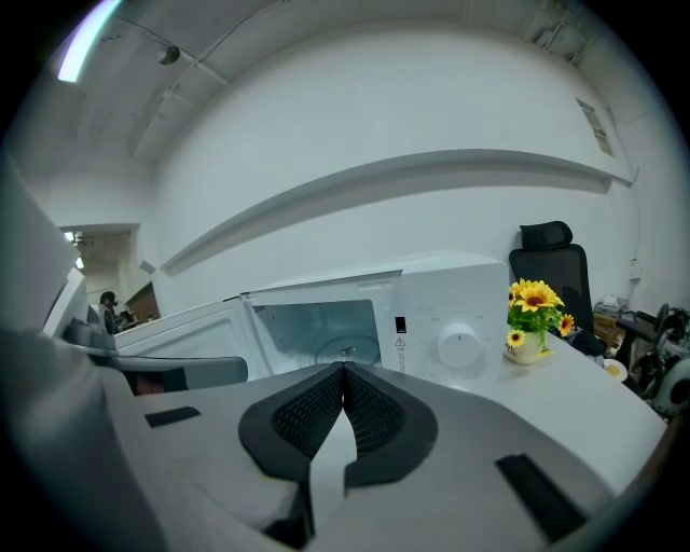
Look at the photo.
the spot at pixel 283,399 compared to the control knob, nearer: spot at pixel 283,399
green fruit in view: nope
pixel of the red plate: not visible
